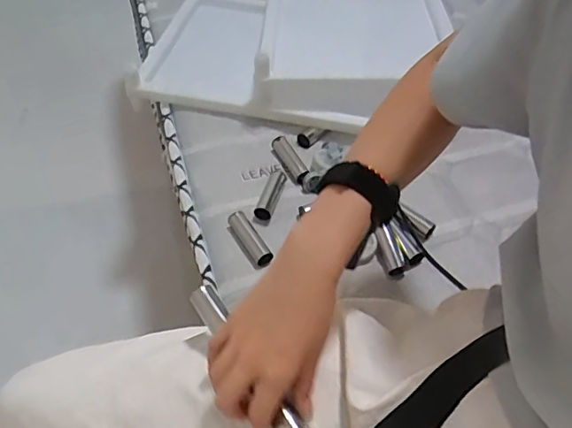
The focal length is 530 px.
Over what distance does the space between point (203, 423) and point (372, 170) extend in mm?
242

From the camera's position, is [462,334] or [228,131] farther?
[228,131]

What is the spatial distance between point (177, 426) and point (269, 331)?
0.14 m

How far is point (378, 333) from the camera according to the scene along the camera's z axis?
1.425ft

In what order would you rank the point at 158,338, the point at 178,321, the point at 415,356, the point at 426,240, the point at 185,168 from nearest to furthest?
the point at 415,356, the point at 158,338, the point at 426,240, the point at 185,168, the point at 178,321

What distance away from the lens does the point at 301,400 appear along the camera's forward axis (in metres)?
0.40

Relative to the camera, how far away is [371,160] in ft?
1.34

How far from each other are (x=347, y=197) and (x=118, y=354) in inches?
10.80

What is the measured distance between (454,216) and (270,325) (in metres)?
0.38

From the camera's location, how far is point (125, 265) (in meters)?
1.11

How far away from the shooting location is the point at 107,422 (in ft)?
1.49

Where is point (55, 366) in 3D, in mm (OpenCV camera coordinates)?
(-220, 146, 509)

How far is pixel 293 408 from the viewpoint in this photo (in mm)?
401

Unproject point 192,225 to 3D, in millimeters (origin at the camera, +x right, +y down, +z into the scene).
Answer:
(-119, 14, 681)

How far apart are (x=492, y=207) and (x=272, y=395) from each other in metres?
0.44

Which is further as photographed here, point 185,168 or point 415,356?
point 185,168

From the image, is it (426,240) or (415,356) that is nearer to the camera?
(415,356)

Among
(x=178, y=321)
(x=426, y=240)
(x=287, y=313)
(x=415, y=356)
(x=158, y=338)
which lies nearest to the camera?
(x=287, y=313)

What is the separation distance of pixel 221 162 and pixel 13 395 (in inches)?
15.10

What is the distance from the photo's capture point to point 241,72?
101.0 cm

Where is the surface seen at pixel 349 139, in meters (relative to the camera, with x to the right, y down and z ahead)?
(0.093, -0.110, 0.781)

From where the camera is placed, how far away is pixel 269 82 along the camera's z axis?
74.4 cm

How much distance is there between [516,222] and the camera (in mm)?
691
